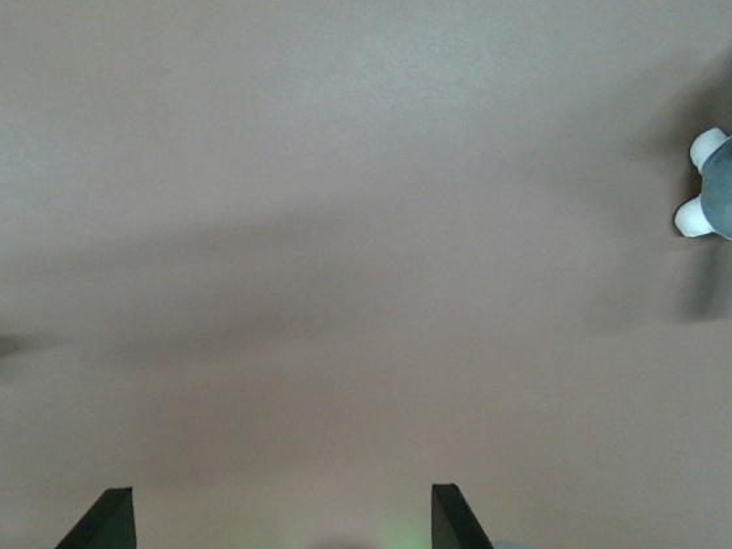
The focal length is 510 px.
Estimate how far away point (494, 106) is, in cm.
52.3
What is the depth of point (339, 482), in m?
0.673
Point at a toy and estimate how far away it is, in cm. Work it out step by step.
Position in the image: (703, 216)
Endpoints: (703, 133), (703, 234)
Size in pixels = 234 - 133 = 101 px
Real size: about 10.3 cm
Distance from the camera = focal length * real size / size in pixels = 510 * 10.3 / 101 = 52.0 cm
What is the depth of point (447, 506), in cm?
13.4
